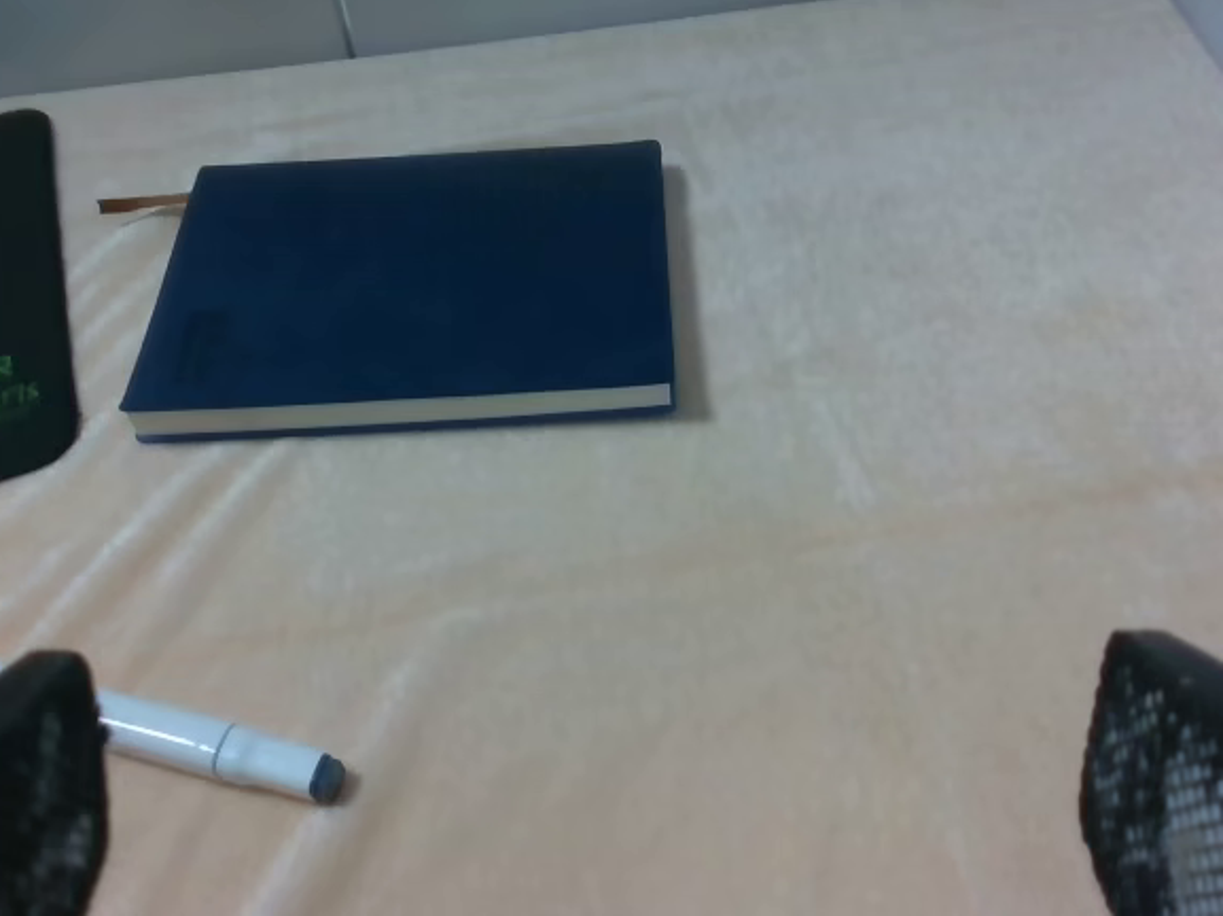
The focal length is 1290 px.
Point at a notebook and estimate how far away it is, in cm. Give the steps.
Location: (456, 289)
Opposite edges: (156, 306), (666, 277)
Size in the image = sqrt((666 - 156)**2 + (306 - 277)**2) = 511 px
True size ~ 20.8 cm
Distance = focal length * true size / size in the image = 1290 * 20.8 / 511 = 52.5 cm
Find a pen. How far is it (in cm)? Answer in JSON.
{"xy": [198, 745], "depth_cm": 39.3}
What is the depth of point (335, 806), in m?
0.388
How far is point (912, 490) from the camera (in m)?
0.453
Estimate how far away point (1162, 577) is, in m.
0.418
